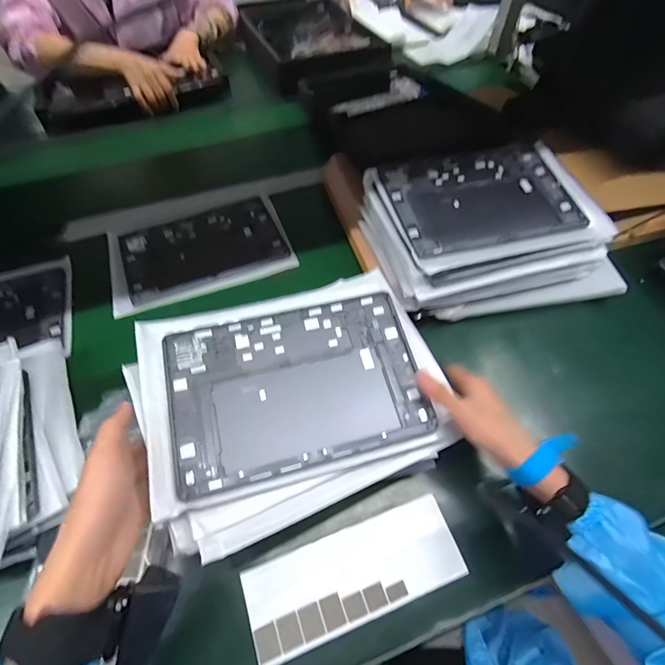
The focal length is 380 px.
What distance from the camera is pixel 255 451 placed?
0.367 m

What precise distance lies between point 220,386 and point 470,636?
434 mm

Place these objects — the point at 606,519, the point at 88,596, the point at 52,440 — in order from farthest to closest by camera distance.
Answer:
the point at 52,440
the point at 606,519
the point at 88,596

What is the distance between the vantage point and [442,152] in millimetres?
837

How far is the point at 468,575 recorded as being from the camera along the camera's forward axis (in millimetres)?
389

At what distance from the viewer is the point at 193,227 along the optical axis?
0.675 m

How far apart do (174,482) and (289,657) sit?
195 millimetres

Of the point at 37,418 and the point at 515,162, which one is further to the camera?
the point at 515,162

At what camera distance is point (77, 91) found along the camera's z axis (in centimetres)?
103.3

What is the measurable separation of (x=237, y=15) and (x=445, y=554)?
1.365 m

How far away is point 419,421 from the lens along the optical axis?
0.389 metres

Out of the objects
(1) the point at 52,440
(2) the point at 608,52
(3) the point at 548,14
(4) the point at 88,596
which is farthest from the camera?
(3) the point at 548,14

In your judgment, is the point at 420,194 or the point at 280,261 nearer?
the point at 420,194

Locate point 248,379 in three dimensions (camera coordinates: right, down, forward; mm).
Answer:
(-87, 49, 396)

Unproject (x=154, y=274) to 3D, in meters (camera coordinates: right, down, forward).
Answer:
(-0.286, -0.094, 0.612)

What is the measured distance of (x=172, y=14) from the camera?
1.038 metres

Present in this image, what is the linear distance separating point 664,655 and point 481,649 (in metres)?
0.198

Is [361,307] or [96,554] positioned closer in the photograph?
[96,554]

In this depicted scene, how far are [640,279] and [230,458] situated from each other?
662mm

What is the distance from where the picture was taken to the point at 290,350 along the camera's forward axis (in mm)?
413

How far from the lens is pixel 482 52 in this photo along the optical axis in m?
1.036

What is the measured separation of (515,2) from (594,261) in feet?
2.795

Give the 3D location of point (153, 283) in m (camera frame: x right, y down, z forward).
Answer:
(-0.282, -0.078, 0.601)
